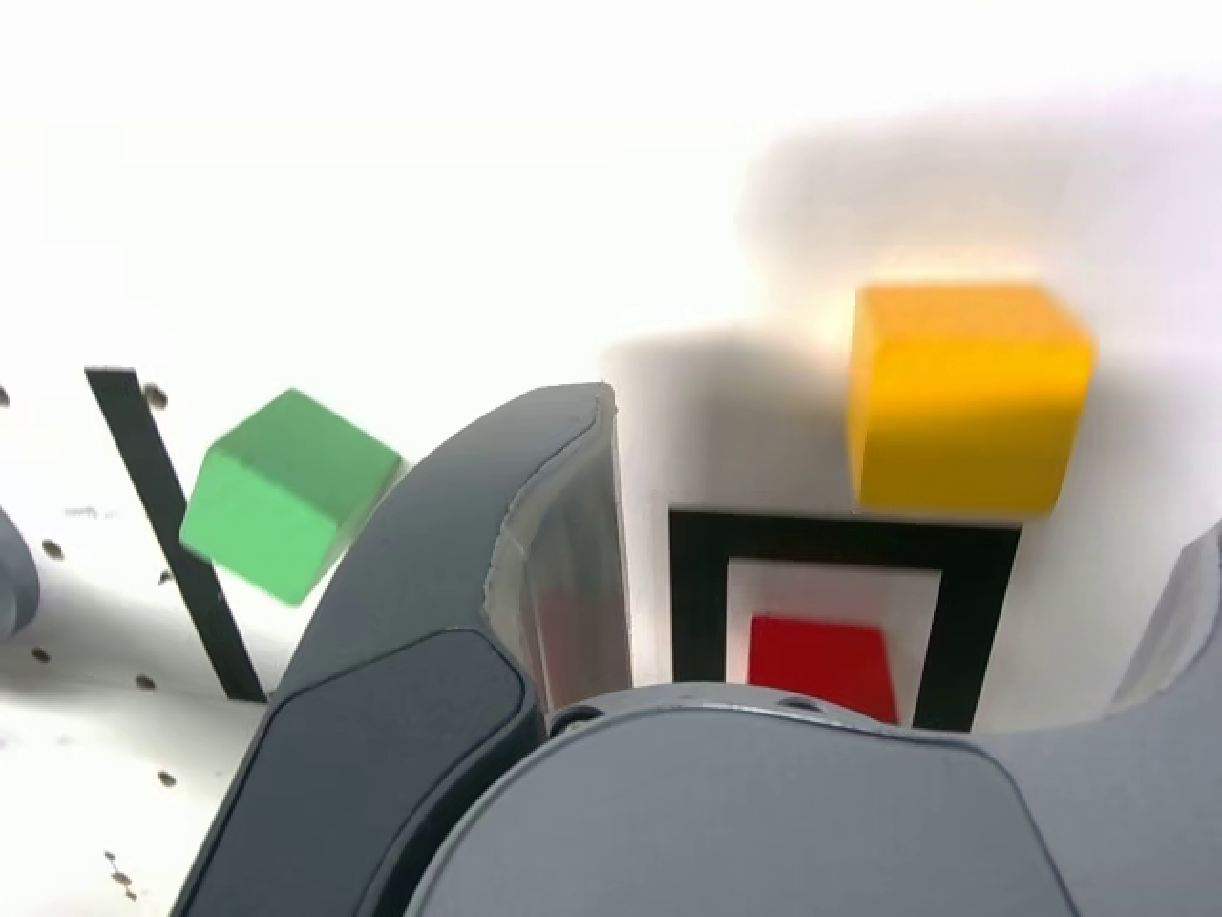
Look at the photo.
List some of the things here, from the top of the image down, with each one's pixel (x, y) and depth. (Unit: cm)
yellow cube: [965, 398]; 14.9 cm
green cube: [275, 501]; 19.9 cm
red cube: [839, 663]; 21.6 cm

